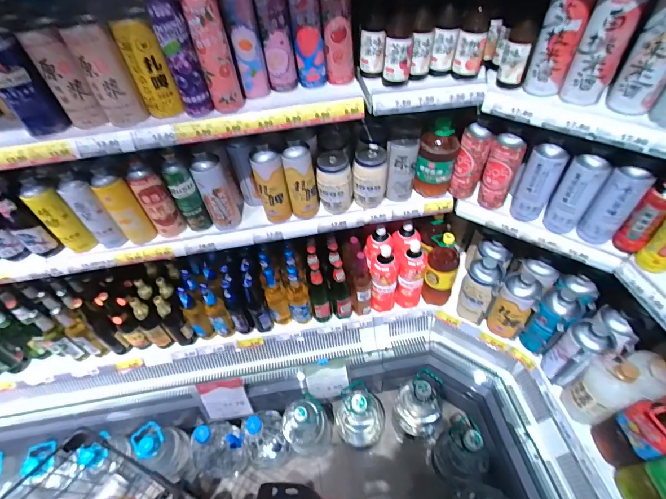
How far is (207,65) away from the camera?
71.5 cm

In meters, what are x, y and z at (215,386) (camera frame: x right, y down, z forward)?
(-0.399, 0.465, 1.188)

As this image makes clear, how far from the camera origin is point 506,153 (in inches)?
36.56

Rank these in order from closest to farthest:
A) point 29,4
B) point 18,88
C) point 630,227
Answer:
point 18,88 → point 29,4 → point 630,227

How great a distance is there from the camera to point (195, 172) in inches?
36.74

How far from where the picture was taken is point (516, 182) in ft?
3.38

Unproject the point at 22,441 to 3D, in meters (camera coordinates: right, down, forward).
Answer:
(-1.201, 0.742, 1.354)

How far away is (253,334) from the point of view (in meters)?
1.32

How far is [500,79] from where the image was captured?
0.85 metres

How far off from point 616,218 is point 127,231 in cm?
133.6

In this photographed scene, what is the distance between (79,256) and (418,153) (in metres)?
1.06

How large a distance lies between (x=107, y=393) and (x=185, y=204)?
2.697ft

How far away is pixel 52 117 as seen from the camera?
77.5 cm

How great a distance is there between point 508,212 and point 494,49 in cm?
46.3

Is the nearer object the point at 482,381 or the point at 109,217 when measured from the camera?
the point at 109,217

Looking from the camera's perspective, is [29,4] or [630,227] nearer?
[29,4]

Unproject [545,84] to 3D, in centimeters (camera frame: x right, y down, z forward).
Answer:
(48.5, -37.8, 80.4)

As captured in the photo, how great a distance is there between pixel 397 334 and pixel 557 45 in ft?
3.42

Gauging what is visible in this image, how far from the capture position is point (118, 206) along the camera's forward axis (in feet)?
3.12

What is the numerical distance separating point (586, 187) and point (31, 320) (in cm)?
169.6

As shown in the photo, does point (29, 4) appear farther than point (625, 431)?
No

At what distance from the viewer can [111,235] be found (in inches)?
40.48

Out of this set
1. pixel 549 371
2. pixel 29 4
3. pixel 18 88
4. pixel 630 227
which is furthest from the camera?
pixel 549 371
